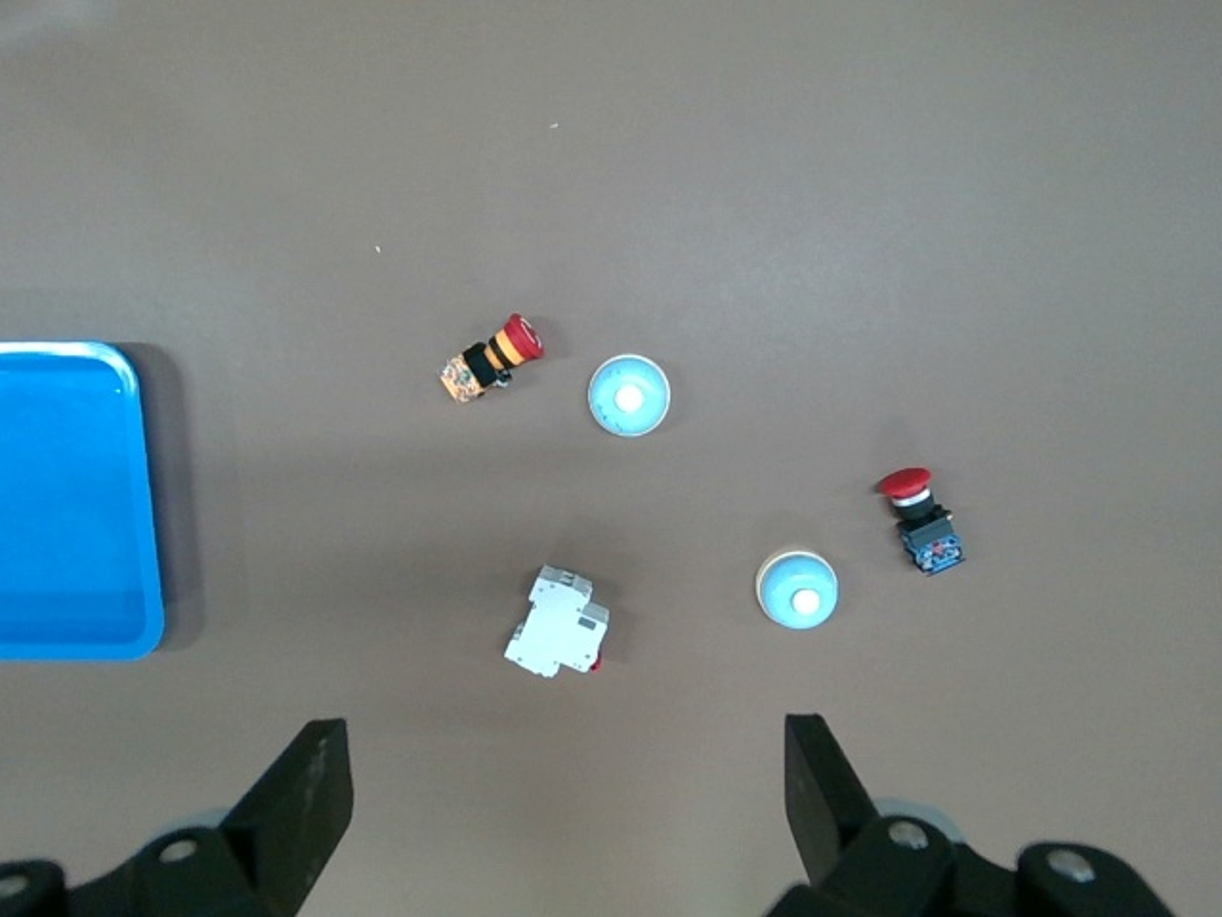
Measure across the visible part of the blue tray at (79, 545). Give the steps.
True span ≈ 26.4 cm
Edge pixels: (82, 342), (82, 660)
Apparent span = 660 − 342 = 318 px
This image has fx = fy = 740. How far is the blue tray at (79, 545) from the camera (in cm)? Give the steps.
Distance = focal length × true span / apparent span = 740 × 26.4 / 318 = 61.4 cm
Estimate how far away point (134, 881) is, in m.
0.10
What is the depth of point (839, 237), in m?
0.56
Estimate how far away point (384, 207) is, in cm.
57.4
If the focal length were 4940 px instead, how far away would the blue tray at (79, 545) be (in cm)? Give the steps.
Distance = focal length × true span / apparent span = 4940 × 26.4 / 318 = 410.1 cm
